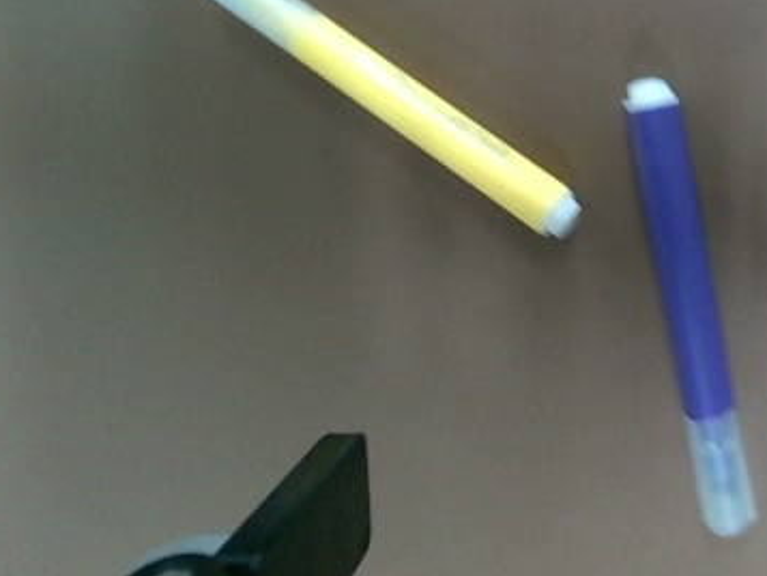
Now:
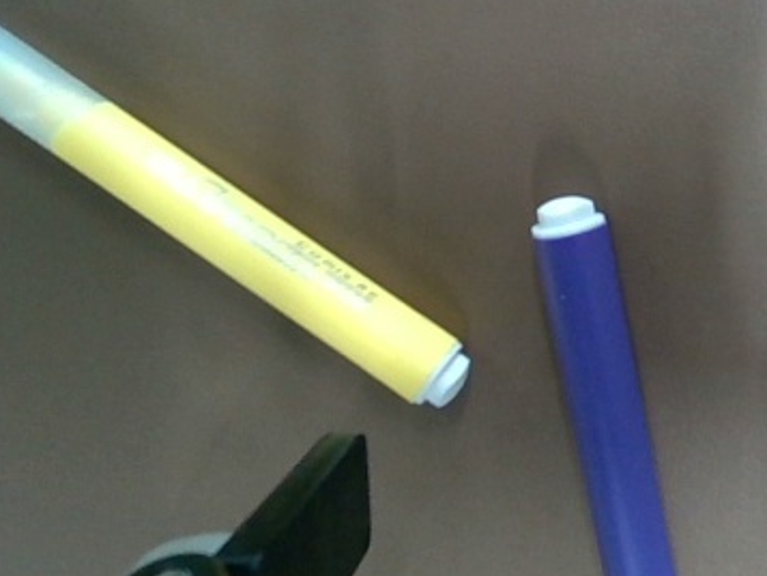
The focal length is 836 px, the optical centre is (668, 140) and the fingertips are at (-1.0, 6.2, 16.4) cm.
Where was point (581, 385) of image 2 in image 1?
[659, 222]
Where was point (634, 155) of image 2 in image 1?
[696, 47]
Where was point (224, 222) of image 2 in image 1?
[407, 103]
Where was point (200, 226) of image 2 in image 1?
[391, 106]
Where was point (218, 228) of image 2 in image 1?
[402, 108]
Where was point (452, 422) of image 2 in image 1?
[566, 253]
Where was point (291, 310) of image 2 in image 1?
[454, 166]
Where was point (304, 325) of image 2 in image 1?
[462, 176]
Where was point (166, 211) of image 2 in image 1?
[367, 96]
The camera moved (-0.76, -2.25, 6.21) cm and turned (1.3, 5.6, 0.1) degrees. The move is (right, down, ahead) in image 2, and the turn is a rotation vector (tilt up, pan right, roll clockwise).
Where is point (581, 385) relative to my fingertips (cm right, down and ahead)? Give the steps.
Same point in image 1: (659, 222)
Lens distortion: small
Corrected for the turn = (659, 222) rotated by (-1.3, -5.6, -0.1) degrees = (577, 242)
Disparity in y = 242 − 385 = -143 px
Pixels from centre = 242 − 140 = 102 px
Depth = (focal length × move down − pixels from centre × move ahead) ÷ disparity = (836 × (-2.25) − 102 × 6.21) ÷ (-143) = (-1881 − 633.42) ÷ (-143) = -2514.42 ÷ (-143) = 17.6 cm
Right of the camera = (x − centre x) × depth ÷ focal length = (581 − 668) × 17.6 ÷ 836 = -1.8 cm
Down from the camera = (y − centre y) × depth ÷ focal length = (385 − 140) × 17.6 ÷ 836 = 5.2 cm
Offset = (right, down, depth) − fingertips = (-1.8, 5.2, 17.6) − (-1.0, 6.2, 16.4) = (-0.8, -1.0, 1.2) cm
Is that point where the fingertips would close? maybe
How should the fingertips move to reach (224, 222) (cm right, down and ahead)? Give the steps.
Same point in image 1: (407, 103)
Lens distortion: small
Corrected for the turn = (407, 103) rotated by (-1.3, -5.6, -0.1) degrees = (314, 122)
Disparity in y = 122 − 222 = -100 px
Pixels from centre = 122 − 140 = -18 px
Depth = (focal length × move down − pixels from centre × move ahead) ÷ disparity = (836 × (-2.25) − (-18) × 6.21) ÷ (-100) = (-1881 − (-111.78)) ÷ (-100) = -1769.22 ÷ (-100) = 17.7 cm
Right of the camera = (x − centre x) × depth ÷ focal length = (224 − 668) × 17.7 ÷ 836 = -9.4 cm
Down from the camera = (y − centre y) × depth ÷ focal length = (222 − 140) × 17.7 ÷ 836 = 1.7 cm
Offset = (right, down, depth) − fingertips = (-9.4, 1.7, 17.7) − (-1.0, 6.2, 16.4) = (-8.4, -4.5, 1.3) cm
Is that point where the fingertips would close? no
